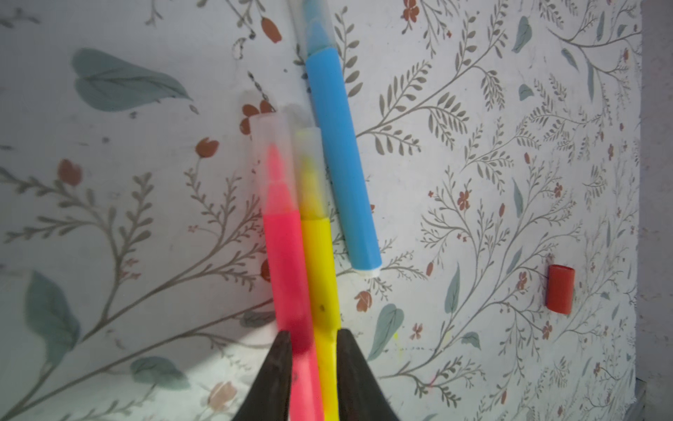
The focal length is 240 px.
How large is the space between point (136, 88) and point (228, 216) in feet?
0.171

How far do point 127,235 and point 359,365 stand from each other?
8.8 centimetres

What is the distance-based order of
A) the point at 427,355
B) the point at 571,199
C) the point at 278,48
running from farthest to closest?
the point at 571,199 > the point at 427,355 > the point at 278,48

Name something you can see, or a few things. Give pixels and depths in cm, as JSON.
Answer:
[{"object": "blue pen", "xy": [339, 164], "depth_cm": 10.7}]

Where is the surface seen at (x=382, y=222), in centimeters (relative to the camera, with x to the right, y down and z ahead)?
(3.7, 0.7, 13.2)

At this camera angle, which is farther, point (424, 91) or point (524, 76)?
point (524, 76)

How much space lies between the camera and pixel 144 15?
8.2 cm

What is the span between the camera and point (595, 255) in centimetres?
26.8

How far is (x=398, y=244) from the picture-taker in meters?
0.139

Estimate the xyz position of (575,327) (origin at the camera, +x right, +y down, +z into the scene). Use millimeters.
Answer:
(284, 122, 258)

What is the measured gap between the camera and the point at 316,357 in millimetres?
103

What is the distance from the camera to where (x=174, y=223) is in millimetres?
89

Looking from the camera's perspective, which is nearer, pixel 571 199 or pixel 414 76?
pixel 414 76

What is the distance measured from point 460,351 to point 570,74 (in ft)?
0.824

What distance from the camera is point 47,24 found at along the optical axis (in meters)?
0.071

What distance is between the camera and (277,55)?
102mm

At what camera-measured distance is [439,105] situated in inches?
5.74

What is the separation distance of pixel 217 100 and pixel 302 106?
3.6cm
